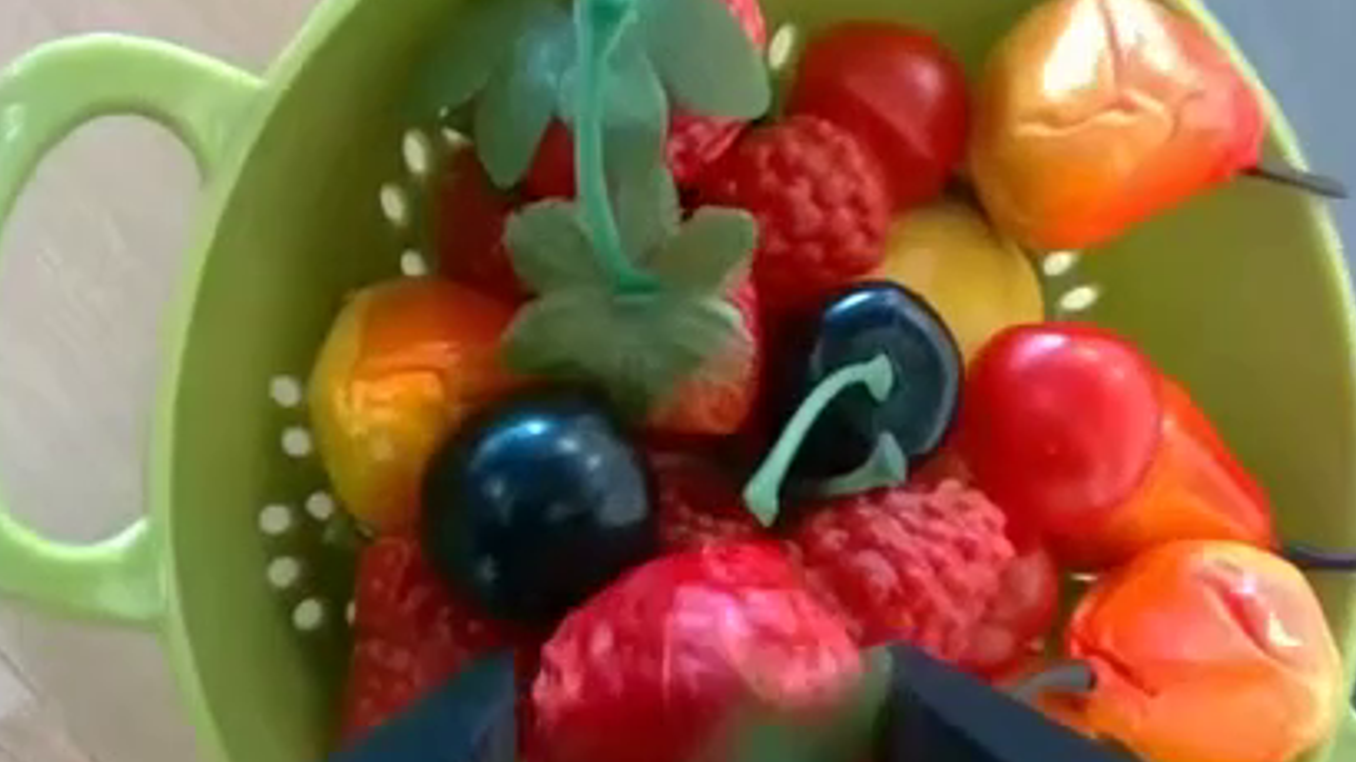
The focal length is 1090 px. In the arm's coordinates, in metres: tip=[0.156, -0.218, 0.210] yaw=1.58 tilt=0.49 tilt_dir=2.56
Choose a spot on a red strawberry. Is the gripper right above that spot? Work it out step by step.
Red strawberry: pixel (687, 677)
Going straight down, the gripper lands at: (719, 702)
Error right in the picture ~ -0.007 m
Error up in the picture ~ 0.004 m
Picture right, in the arm's axes = (cos(yaw), sin(yaw)) = (cos(1.58), sin(1.58)) = (-0.009, 1.000)
Picture up, in the arm's axes = (-sin(yaw), cos(yaw)) = (-1.000, -0.009)
Move = error right * picture right + error up * picture up = -0.007 * (-0.009, 1.000) + 0.004 * (-1.000, -0.009) = (-0.004, -0.007) m
Goal = tip + move = (0.156, -0.218) + (-0.004, -0.007) = (0.152, -0.225) m
Distance to move = sqrt((-0.004)**2 + (-0.007)**2) = 0.008 m
Lined up (within 0.02 m)? 0.008 < 0.02, so yes
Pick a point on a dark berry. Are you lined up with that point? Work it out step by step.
Dark berry: pixel (535, 505)
Going straight down, the gripper lands at: (719, 702)
Error right in the picture ~ -0.019 m
Error up in the picture ~ 0.020 m
Picture right, in the arm's axes = (cos(yaw), sin(yaw)) = (cos(1.58), sin(1.58)) = (-0.009, 1.000)
Picture up, in the arm's axes = (-sin(yaw), cos(yaw)) = (-1.000, -0.009)
Move = error right * picture right + error up * picture up = -0.019 * (-0.009, 1.000) + 0.020 * (-1.000, -0.009) = (-0.020, -0.019) m
Goal = tip + move = (0.156, -0.218) + (-0.020, -0.019) = (0.136, -0.237) m
Distance to move = sqrt((-0.020)**2 + (-0.019)**2) = 0.028 m
Lined up (within 0.02 m)? 0.028 >= 0.02, so no
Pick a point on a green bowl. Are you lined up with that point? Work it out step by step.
Green bowl: pixel (223, 359)
Going straight down, the gripper lands at: (719, 702)
Error right in the picture ~ -0.049 m
Error up in the picture ~ 0.035 m
Picture right, in the arm's axes = (cos(yaw), sin(yaw)) = (cos(1.58), sin(1.58)) = (-0.009, 1.000)
Picture up, in the arm's axes = (-sin(yaw), cos(yaw)) = (-1.000, -0.009)
Move = error right * picture right + error up * picture up = -0.049 * (-0.009, 1.000) + 0.035 * (-1.000, -0.009) = (-0.035, -0.049) m
Goal = tip + move = (0.156, -0.218) + (-0.035, -0.049) = (0.121, -0.267) m
Distance to move = sqrt((-0.035)**2 + (-0.049)**2) = 0.060 m
Lined up (within 0.02 m)? 0.060 >= 0.02, so no
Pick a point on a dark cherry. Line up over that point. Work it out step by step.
Dark cherry: pixel (880, 359)
Going straight down, the gripper lands at: (719, 702)
Error right in the picture ~ 0.019 m
Error up in the picture ~ 0.037 m
Picture right, in the arm's axes = (cos(yaw), sin(yaw)) = (cos(1.58), sin(1.58)) = (-0.009, 1.000)
Picture up, in the arm's axes = (-sin(yaw), cos(yaw)) = (-1.000, -0.009)
Move = error right * picture right + error up * picture up = 0.019 * (-0.009, 1.000) + 0.037 * (-1.000, -0.009) = (-0.037, 0.019) m
Goal = tip + move = (0.156, -0.218) + (-0.037, 0.019) = (0.119, -0.199) m
Distance to move = sqrt((-0.037)**2 + 0.019**2) = 0.042 m
Already lined up (within 0.02 m)? 0.042 >= 0.02, so no
